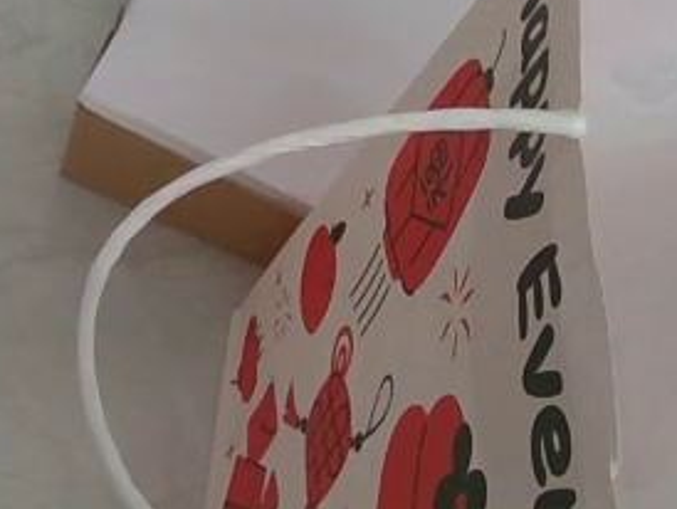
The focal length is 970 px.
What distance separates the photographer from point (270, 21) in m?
0.427

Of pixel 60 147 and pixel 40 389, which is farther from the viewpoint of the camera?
pixel 60 147

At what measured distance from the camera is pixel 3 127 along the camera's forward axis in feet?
1.391

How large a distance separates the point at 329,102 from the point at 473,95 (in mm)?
187

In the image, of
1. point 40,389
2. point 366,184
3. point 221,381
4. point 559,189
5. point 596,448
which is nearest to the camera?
point 596,448

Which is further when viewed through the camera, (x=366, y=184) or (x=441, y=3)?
(x=441, y=3)

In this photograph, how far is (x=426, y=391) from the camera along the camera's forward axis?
230 millimetres

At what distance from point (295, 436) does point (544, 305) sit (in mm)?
154

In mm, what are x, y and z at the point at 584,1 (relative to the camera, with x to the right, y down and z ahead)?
(46, -48, 193)

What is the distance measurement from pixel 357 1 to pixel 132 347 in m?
0.188

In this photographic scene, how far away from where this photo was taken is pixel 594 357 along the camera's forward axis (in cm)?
16.0

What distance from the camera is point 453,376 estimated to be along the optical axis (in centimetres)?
21.9

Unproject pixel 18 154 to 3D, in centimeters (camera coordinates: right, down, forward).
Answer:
(-14.4, -4.5, 42.2)

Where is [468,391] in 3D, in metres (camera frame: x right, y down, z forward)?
(0.026, 0.028, 0.211)

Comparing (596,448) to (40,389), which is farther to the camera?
(40,389)

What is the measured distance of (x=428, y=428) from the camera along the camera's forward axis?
22.6cm

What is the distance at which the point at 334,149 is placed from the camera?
40.8cm

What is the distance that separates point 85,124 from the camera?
1.255 feet

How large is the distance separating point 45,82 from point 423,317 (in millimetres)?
272

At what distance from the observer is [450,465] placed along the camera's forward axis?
211mm

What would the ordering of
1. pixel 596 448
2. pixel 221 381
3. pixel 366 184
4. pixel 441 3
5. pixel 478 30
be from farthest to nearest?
1. pixel 441 3
2. pixel 221 381
3. pixel 366 184
4. pixel 478 30
5. pixel 596 448

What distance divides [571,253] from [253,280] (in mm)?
279
